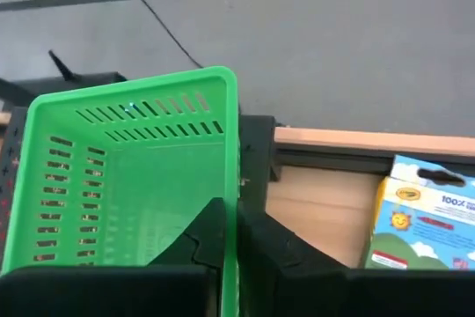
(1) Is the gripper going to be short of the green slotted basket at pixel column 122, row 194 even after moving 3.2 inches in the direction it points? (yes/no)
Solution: no
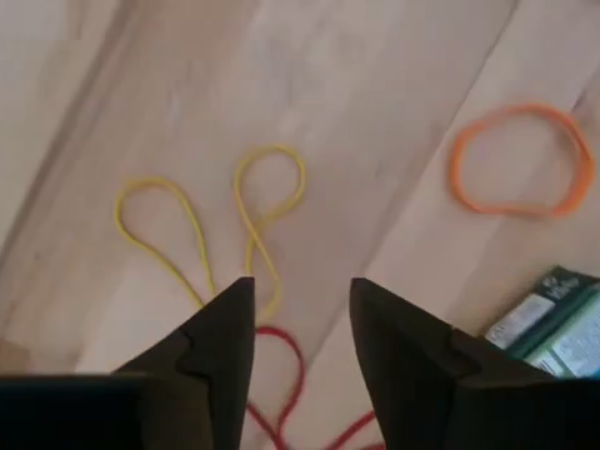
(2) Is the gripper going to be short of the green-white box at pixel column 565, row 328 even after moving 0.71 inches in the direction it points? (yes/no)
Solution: yes
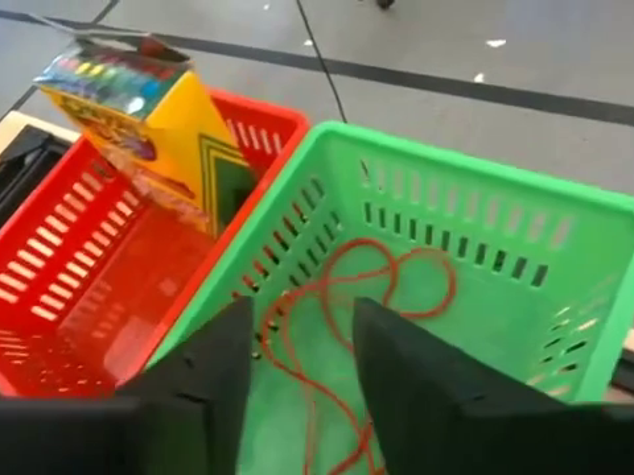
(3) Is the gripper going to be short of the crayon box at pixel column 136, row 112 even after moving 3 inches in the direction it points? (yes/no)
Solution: no
